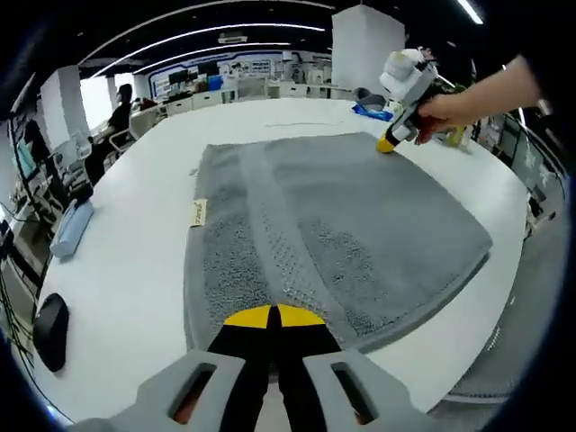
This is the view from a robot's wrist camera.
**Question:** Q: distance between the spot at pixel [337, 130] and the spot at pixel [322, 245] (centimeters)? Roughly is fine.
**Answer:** 38

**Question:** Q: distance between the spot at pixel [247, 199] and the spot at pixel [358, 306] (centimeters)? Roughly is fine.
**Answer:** 15

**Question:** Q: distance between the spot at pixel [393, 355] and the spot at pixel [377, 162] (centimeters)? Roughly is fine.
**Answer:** 26

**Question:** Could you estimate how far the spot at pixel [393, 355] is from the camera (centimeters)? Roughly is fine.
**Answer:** 9

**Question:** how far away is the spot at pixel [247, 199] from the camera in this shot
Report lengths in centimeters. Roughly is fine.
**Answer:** 20

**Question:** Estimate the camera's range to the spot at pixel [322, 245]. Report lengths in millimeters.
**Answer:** 150

